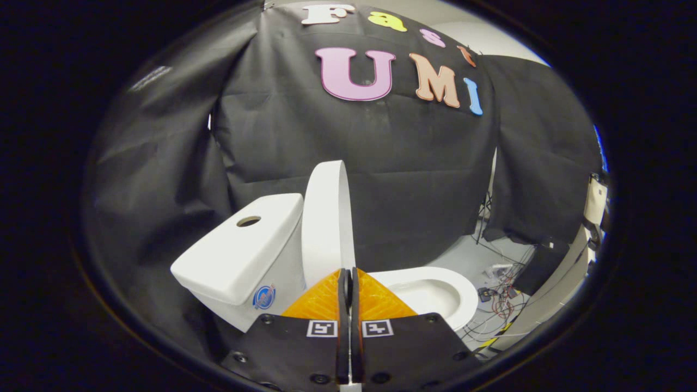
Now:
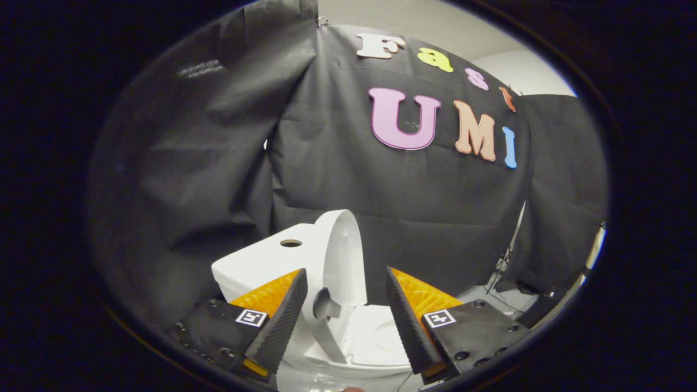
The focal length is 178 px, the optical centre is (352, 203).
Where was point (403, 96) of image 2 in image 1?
[353, 52]
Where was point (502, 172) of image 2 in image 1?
[468, 119]
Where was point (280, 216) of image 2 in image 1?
[239, 195]
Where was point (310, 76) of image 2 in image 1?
[251, 51]
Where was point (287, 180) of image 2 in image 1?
[238, 154]
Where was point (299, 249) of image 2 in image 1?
[260, 226]
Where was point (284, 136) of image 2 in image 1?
[227, 111]
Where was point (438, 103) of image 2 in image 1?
[392, 56]
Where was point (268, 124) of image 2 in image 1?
[208, 103]
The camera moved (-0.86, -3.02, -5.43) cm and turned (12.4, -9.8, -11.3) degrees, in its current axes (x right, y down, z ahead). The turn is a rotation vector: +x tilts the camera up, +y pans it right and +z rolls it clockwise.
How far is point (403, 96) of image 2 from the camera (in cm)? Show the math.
In image 1: (353, 52)
Lens distortion: too large to triangulate
Estimated depth ≈ 59.6 cm
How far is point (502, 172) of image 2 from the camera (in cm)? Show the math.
In image 1: (468, 119)
Lens distortion: too large to triangulate
Estimated depth ≈ 71.5 cm
